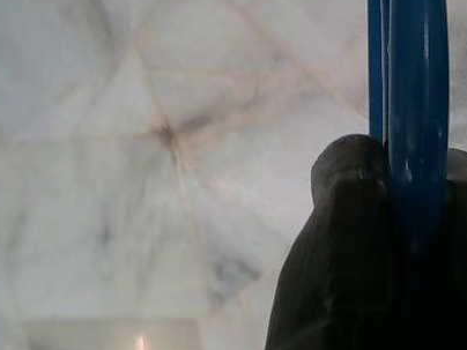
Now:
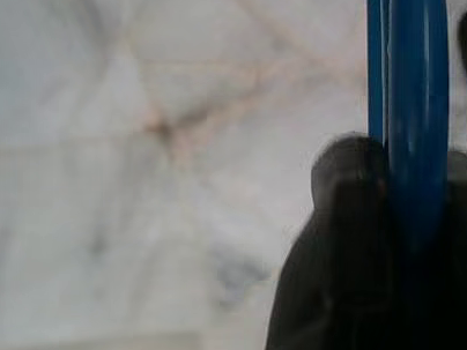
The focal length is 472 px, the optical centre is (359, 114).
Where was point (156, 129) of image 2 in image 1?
[160, 132]
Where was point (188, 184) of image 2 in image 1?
[190, 185]
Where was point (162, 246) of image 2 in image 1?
[164, 241]
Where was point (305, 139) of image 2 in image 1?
[301, 150]
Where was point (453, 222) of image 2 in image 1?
on the gripper
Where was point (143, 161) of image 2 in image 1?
[148, 160]
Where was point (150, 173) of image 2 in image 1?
[154, 173]
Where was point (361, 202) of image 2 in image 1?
on the gripper
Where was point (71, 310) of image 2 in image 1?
[80, 291]
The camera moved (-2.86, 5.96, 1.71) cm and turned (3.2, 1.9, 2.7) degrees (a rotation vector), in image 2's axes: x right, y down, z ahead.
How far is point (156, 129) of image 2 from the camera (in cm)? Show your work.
Match in image 1: (160, 132)
Lens distortion: small
Corrected for the turn = (160, 132) rotated by (-3.2, -1.9, -2.7) degrees = (142, 169)
Parallax in y = 169 - 129 = 40 px
Pixels from centre = 169 - 114 = 55 px
Depth = (focal length * move down - pixels from centre * move ahead) / parallax = (472 * 5.96 - 55 * 1.71) / 40 = (2813.12 - 94.05) / 40 = 2719.07 / 40 = 68.0 cm
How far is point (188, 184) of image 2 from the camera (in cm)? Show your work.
Match in image 1: (190, 185)
Lens distortion: small
Corrected for the turn = (190, 185) rotated by (-3.2, -1.9, -2.7) degrees = (174, 222)
Parallax in y = 222 - 184 = 38 px
Pixels from centre = 222 - 114 = 108 px
Depth = (focal length * move down - pixels from centre * move ahead) / parallax = (472 * 5.96 - 108 * 1.71) / 38 = (2813.12 - 184.68) / 38 = 2628.44 / 38 = 69.2 cm
